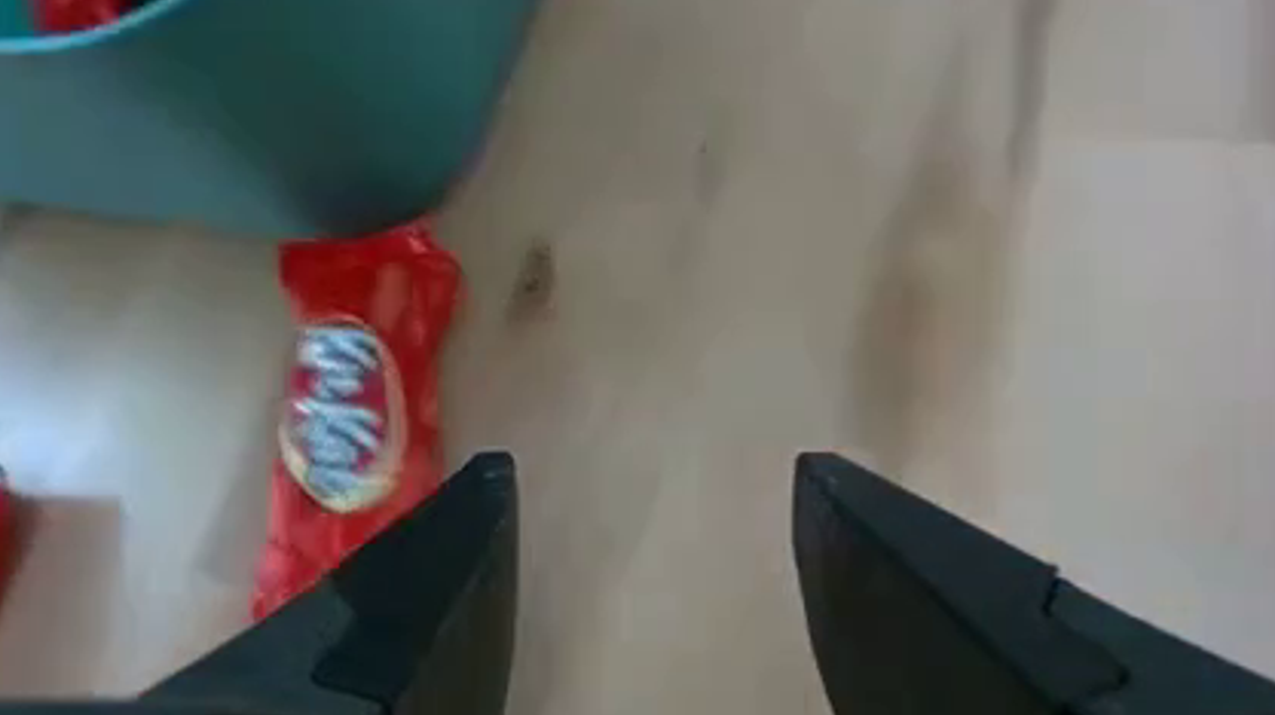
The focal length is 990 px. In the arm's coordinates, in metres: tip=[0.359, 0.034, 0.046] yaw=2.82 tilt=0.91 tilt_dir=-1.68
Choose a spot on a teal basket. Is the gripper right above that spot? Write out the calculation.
Teal basket: pixel (270, 111)
Going straight down, the gripper lands at: (723, 609)
Offset right in the picture ≈ -0.058 m
Offset up in the picture ≈ 0.068 m
Picture right, in the arm's axes = (cos(yaw), sin(yaw)) = (cos(2.82), sin(2.82)) = (-0.949, 0.316)
Picture up, in the arm's axes = (-sin(yaw), cos(yaw)) = (-0.316, -0.949)
Move = offset right × picture right + offset up × picture up = -0.058 × (-0.949, 0.316) + 0.068 × (-0.316, -0.949) = (0.034, -0.083) m
Target = tip + move = (0.359, 0.034) + (0.034, -0.083) = (0.393, -0.049) m
Length of the move = √(0.034² + (-0.083)²) = 0.090 m
Lined up (within 0.02 m)? 0.090 ≥ 0.02, so no
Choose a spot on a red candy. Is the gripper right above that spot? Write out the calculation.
Red candy: pixel (371, 285)
Going straight down, the gripper lands at: (723, 609)
Offset right in the picture ≈ -0.057 m
Offset up in the picture ≈ 0.057 m
Picture right, in the arm's axes = (cos(yaw), sin(yaw)) = (cos(2.82), sin(2.82)) = (-0.949, 0.316)
Picture up, in the arm's axes = (-sin(yaw), cos(yaw)) = (-0.316, -0.949)
Move = offset right × picture right + offset up × picture up = -0.057 × (-0.949, 0.316) + 0.057 × (-0.316, -0.949) = (0.036, -0.072) m
Target = tip + move = (0.359, 0.034) + (0.036, -0.072) = (0.395, -0.038) m
Length of the move = √(0.036² + (-0.072)²) = 0.080 m
Lined up (within 0.02 m)? 0.080 ≥ 0.02, so no
